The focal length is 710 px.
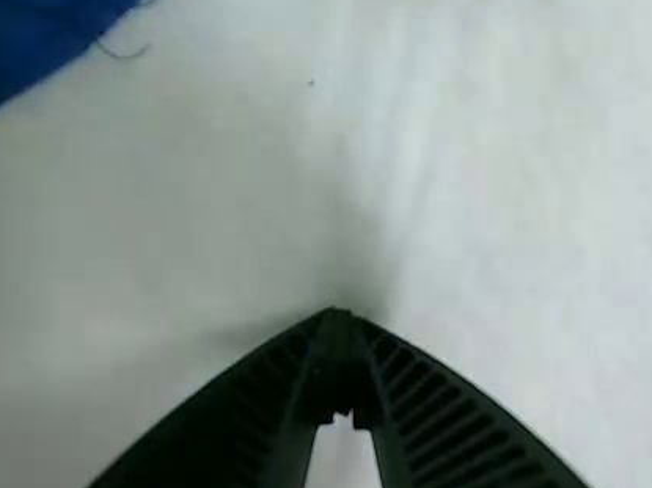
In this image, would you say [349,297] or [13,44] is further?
[349,297]

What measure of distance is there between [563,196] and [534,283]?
1.6cm

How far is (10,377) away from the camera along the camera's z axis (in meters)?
0.134

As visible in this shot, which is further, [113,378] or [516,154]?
[113,378]

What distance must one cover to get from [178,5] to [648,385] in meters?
0.100

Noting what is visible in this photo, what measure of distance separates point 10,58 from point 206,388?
0.178ft

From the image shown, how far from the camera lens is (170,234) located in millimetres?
121

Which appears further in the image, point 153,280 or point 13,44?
point 153,280

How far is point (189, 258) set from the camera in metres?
0.122

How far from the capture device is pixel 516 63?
10.4cm

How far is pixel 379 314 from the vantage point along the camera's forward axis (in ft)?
0.402

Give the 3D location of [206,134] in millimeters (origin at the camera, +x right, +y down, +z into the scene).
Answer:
(-19, -17, 114)

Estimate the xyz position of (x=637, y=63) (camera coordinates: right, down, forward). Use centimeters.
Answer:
(4.6, -2.7, 10.2)

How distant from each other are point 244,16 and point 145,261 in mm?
44

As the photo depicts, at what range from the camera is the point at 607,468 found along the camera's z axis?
0.423 ft

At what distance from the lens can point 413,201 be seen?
0.114 meters

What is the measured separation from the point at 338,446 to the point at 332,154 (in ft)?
0.184

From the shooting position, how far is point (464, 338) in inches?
4.81

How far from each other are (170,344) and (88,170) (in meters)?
0.033

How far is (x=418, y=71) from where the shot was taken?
10.6 cm

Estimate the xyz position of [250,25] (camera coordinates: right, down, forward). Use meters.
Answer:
(-0.011, -0.033, 0.107)
